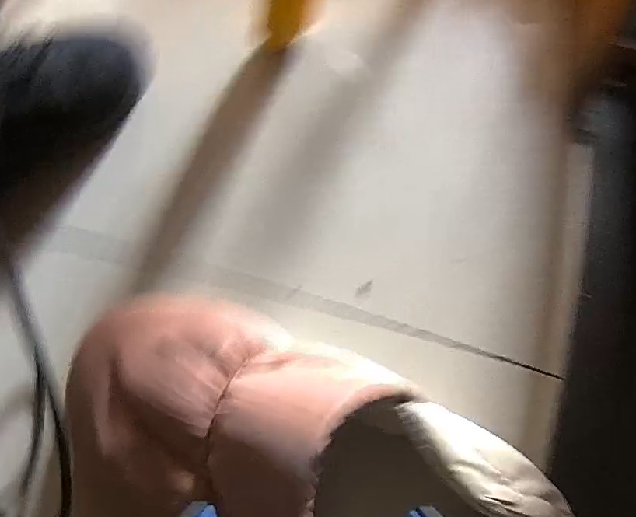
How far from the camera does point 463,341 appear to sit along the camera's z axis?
29.7 cm

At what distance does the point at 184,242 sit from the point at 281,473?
17.7cm

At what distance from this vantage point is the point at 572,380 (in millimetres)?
288

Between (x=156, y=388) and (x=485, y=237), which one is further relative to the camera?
(x=485, y=237)

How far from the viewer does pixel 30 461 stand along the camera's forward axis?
261 mm

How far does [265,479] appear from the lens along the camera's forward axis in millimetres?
180

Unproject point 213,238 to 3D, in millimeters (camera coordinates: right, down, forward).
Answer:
(-58, -12, 324)

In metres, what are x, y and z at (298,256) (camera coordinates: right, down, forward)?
(-0.011, -0.001, 0.319)

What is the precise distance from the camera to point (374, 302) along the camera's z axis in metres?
0.307

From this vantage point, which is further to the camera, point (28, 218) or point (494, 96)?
point (494, 96)

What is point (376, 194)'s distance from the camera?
34.0cm

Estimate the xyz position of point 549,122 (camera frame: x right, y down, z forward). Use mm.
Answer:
(159, -101, 376)

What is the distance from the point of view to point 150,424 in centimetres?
21.9

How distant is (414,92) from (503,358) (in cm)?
19.1

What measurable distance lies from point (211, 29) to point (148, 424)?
0.308 meters

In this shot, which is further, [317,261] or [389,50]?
[389,50]

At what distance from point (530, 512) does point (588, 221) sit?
219 mm

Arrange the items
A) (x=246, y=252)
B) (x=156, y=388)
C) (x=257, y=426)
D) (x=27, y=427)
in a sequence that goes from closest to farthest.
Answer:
1. (x=257, y=426)
2. (x=156, y=388)
3. (x=27, y=427)
4. (x=246, y=252)

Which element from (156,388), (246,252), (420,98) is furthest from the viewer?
(420,98)

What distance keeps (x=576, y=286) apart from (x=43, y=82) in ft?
1.097

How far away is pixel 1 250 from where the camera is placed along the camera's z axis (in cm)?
32.0

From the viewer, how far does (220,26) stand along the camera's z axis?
16.26 inches

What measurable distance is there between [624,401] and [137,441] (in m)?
0.254
